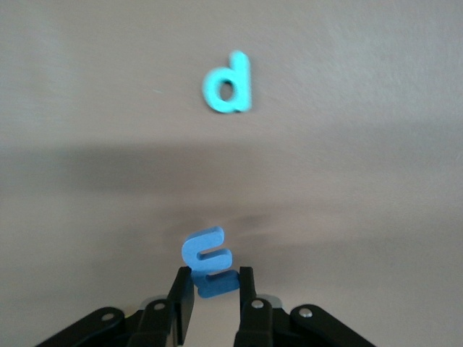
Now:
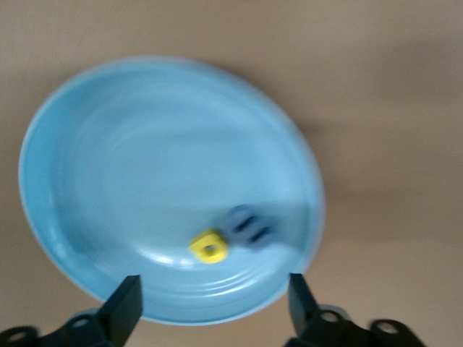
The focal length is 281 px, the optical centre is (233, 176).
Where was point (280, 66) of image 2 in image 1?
out of view
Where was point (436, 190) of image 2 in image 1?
[87, 148]
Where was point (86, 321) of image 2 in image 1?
on the gripper
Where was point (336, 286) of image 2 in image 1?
[21, 281]
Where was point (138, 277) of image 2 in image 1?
on the gripper
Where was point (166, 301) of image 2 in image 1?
out of view
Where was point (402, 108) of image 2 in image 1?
[15, 52]
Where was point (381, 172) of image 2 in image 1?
[20, 127]
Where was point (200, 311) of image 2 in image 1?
out of view
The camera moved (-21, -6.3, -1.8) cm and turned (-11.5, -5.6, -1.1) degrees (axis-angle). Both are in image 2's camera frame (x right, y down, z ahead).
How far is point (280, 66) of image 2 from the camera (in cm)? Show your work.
In image 1: out of view, so can't triangulate
Depth ≈ 16.6 cm
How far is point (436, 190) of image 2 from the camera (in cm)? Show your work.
In image 1: (87, 148)
Lens distortion: small
With the camera's turn undone = (87, 148) rotated by (11.5, 5.6, 1.1) degrees = (116, 89)
Shift in x = 116 - 436 = -320 px
Pixels from centre = 116 - 233 = -117 px
Depth = (focal length × move right - pixels from centre × move ahead) / shift = (281 × (-21) - (-117) × (-1.8)) / (-320) = (-5901 - 210.6) / (-320) = -6111.6 / (-320) = 19.1 cm
